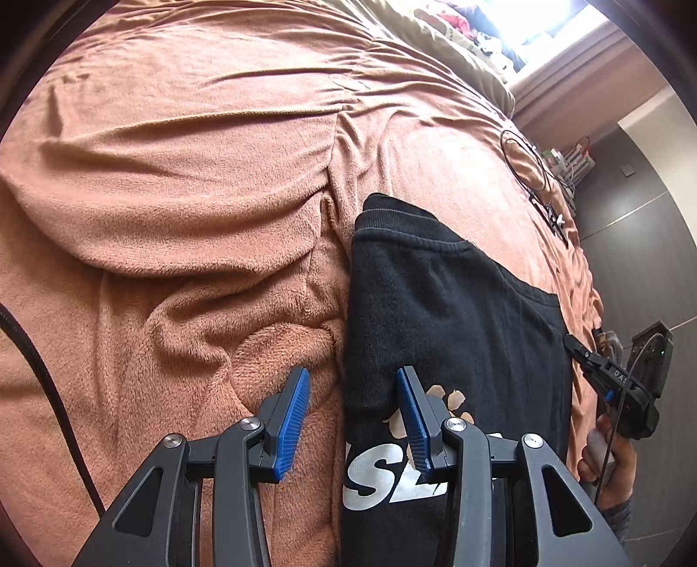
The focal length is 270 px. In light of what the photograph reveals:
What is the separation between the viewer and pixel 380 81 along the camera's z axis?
29.9 cm

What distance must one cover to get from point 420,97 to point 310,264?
1.299 feet

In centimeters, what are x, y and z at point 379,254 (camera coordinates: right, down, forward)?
(1.6, -2.6, 14.2)

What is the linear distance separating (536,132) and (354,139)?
1.639 m

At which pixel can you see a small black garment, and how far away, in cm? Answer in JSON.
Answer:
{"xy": [440, 323], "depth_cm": 14.3}

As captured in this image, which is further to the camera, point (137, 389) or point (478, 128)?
point (478, 128)

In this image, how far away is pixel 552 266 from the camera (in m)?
0.363

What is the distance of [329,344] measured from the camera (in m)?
0.134

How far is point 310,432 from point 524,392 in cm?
17.1

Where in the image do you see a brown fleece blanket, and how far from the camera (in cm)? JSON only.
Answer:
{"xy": [183, 183], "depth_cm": 11.8}

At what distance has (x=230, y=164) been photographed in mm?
138

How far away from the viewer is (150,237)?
99 millimetres

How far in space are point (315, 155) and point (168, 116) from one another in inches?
4.70

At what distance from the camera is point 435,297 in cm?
14.9

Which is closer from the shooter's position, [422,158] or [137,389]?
[137,389]

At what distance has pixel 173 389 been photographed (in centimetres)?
9.1

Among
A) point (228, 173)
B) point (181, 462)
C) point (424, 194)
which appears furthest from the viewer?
point (424, 194)

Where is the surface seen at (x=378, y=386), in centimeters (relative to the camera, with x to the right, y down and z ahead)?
(1.3, 3.7, 11.5)

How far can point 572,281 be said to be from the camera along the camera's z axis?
0.389m
